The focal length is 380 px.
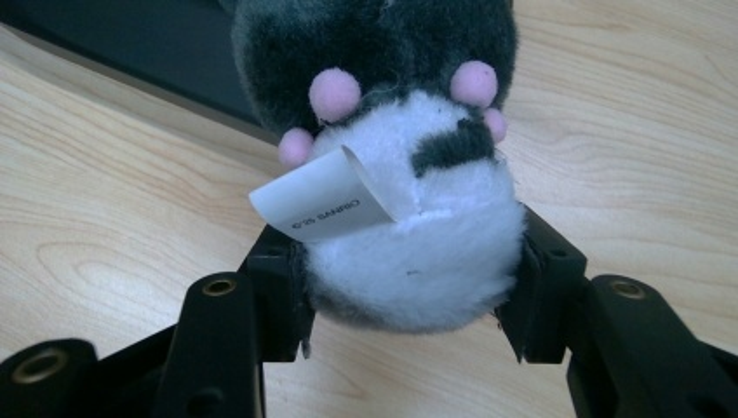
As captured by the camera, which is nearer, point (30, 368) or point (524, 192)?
point (30, 368)

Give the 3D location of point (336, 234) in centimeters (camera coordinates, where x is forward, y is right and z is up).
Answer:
(7.1, -0.6, -0.5)

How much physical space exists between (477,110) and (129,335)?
0.190m

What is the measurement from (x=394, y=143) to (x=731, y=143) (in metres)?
0.231

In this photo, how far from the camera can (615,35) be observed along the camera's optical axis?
20.6cm

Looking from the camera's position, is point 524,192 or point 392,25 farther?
point 524,192

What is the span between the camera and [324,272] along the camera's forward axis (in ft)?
0.246

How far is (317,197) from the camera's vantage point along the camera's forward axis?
65 millimetres

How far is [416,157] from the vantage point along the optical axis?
0.209 ft

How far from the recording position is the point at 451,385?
17.7cm

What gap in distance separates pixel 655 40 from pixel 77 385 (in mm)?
276

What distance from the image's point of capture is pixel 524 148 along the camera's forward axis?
19.5 centimetres

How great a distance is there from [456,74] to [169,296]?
0.174m

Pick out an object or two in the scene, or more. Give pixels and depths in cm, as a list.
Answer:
- paper tag [326,204]: 6.6 cm

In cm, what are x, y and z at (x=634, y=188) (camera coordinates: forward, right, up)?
(19.3, 13.7, 1.0)

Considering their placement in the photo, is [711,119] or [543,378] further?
[711,119]

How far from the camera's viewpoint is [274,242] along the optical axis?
79 mm

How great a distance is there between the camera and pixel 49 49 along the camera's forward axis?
19.9cm
